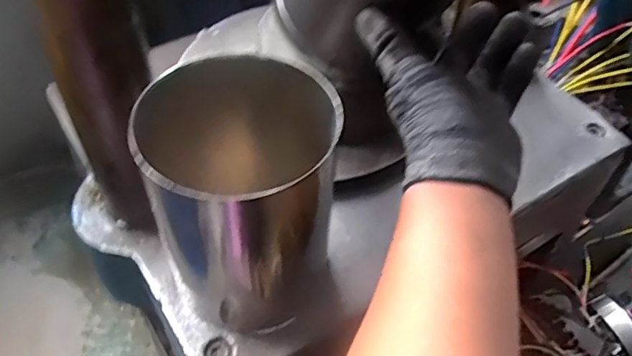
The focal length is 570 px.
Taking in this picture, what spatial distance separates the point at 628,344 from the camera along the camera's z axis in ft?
2.339

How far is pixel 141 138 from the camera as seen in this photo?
36.9 cm

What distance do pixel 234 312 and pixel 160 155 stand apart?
12.9cm

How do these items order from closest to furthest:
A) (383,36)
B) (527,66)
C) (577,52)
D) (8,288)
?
(383,36) → (527,66) → (577,52) → (8,288)

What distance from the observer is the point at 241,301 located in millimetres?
415

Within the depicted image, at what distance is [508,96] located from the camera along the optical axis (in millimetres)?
413

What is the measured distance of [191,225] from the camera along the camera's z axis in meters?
0.385

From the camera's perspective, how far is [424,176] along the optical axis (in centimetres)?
32.5

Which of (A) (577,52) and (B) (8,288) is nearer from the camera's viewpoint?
(A) (577,52)

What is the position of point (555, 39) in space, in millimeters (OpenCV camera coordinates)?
(306, -177, 725)

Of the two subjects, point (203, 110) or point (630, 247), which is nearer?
point (203, 110)

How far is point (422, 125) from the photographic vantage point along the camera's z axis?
1.109ft

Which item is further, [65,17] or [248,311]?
[248,311]

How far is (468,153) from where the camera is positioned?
1.070ft

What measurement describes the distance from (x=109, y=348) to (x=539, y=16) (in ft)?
2.451

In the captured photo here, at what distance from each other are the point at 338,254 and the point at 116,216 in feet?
0.619

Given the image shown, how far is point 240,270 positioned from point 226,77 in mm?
134

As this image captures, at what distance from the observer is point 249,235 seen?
39.2 centimetres

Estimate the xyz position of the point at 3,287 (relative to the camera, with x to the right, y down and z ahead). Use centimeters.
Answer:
(-50.5, 17.7, 91.9)

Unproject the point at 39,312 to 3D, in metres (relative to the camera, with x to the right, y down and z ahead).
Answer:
(-0.435, 0.212, 0.892)

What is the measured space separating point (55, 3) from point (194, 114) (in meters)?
0.104

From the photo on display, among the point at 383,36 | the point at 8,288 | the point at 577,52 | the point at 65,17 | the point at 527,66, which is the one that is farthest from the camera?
the point at 8,288

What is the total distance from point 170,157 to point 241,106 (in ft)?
0.191
